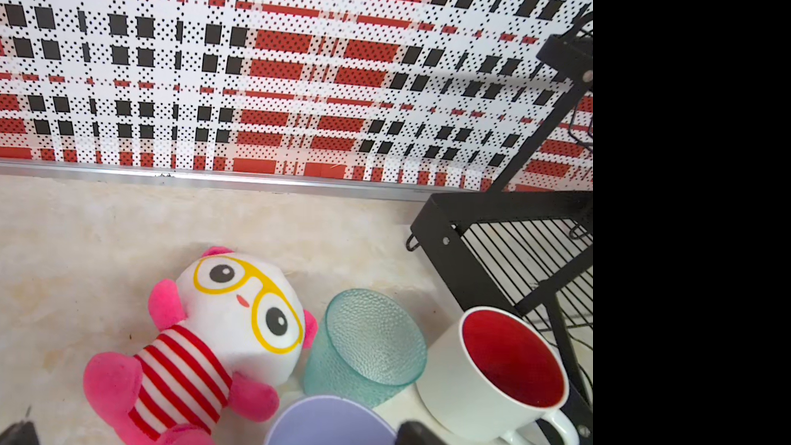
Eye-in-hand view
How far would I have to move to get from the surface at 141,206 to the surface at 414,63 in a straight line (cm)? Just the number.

39.3

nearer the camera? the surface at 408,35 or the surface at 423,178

surface at 408,35

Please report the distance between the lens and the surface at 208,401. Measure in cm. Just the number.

26.8

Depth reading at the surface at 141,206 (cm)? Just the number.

44.8

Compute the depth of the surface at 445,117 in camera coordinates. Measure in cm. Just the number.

61.5

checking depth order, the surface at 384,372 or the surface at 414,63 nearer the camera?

surface at 384,372

